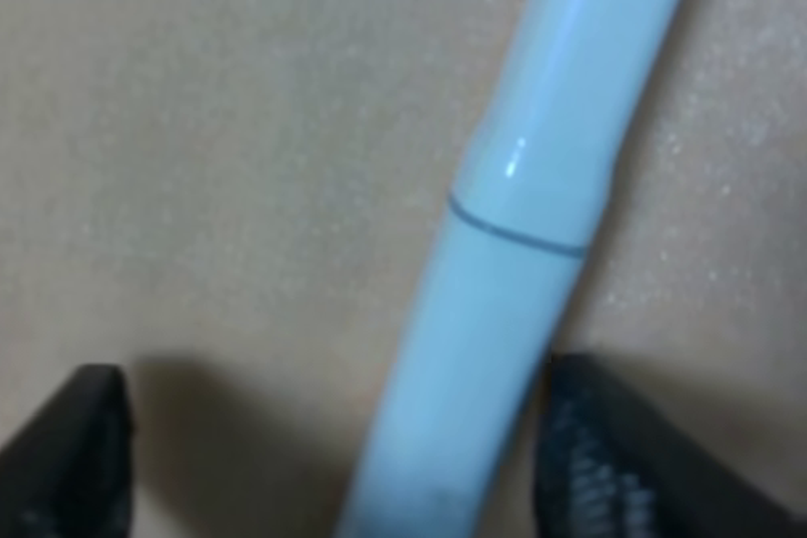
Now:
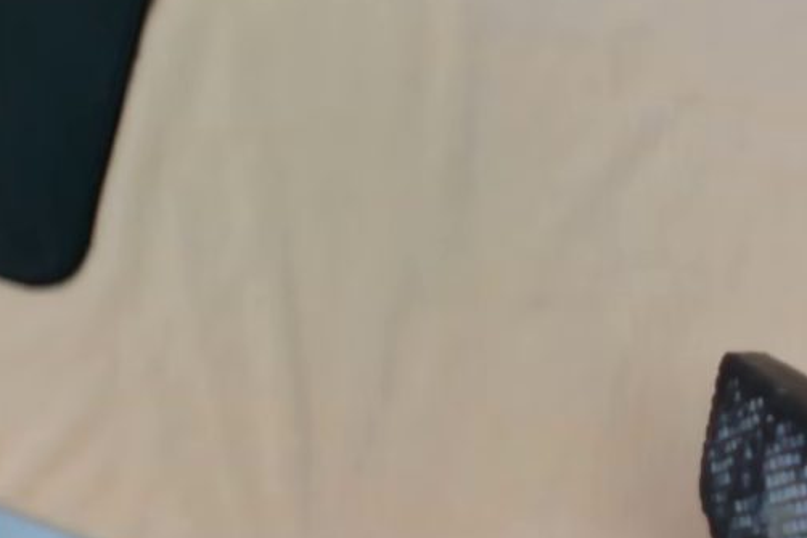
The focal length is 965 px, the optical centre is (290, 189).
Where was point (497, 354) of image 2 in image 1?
out of view
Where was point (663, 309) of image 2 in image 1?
out of view
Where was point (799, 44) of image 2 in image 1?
out of view
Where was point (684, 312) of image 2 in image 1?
out of view
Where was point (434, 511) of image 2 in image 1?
out of view
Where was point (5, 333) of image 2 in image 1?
out of view
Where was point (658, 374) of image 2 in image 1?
out of view
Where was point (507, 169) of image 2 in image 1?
out of view
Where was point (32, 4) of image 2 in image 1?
out of view
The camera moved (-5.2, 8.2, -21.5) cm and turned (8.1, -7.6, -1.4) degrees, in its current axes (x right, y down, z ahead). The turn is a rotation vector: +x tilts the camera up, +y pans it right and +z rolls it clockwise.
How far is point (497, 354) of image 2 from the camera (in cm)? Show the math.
Match in image 1: out of view, so can't triangulate
Depth by eye ≈ 33.8 cm
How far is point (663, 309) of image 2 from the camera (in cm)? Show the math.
Match in image 1: out of view, so can't triangulate
Depth by eye ≈ 32.7 cm
